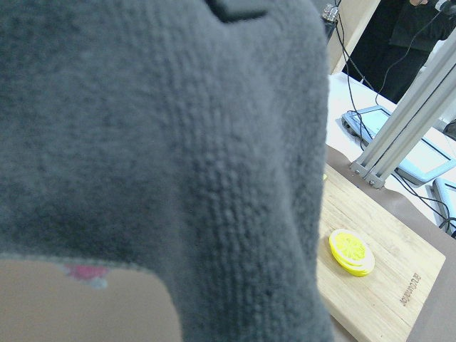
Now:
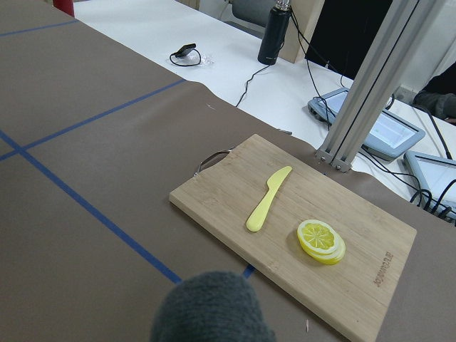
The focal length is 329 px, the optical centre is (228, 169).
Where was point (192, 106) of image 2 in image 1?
hidden
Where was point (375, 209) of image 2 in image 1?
[405, 229]
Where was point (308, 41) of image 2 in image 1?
[349, 54]
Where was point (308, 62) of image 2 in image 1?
[345, 75]
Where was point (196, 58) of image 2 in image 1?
hidden
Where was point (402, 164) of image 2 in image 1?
[430, 190]
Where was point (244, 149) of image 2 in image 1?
hidden
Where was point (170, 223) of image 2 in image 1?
hidden
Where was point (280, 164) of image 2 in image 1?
hidden
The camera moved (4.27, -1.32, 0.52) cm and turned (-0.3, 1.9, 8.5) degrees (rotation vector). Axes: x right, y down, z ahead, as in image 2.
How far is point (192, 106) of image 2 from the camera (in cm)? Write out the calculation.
In image 1: hidden, so can't triangulate
Depth by eye: about 70.5 cm
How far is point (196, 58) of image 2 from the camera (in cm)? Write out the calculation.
In image 1: hidden, so can't triangulate
Depth by eye: about 112.1 cm
